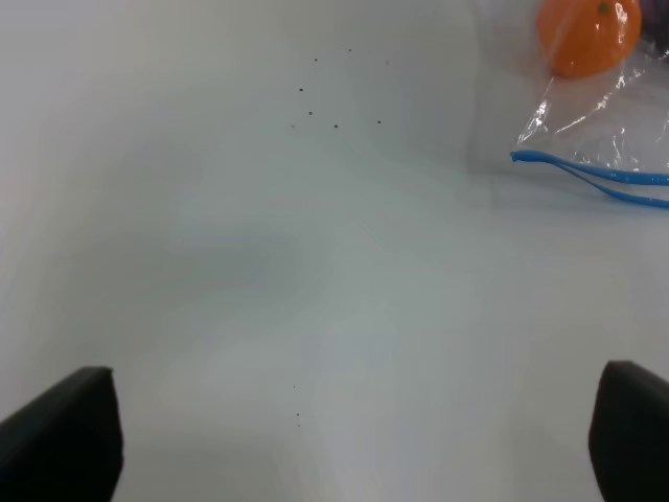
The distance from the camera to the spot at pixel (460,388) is 396 millimetres.
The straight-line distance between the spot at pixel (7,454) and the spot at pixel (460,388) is 337 millimetres.
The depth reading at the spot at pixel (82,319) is 419 millimetres.
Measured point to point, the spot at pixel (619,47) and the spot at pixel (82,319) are 430 millimetres apart.
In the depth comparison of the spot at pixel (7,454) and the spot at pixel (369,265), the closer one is the spot at pixel (7,454).
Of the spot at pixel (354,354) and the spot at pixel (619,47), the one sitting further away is the spot at pixel (619,47).
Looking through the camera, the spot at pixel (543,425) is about 382 millimetres away.
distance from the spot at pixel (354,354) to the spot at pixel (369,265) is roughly 69 millimetres
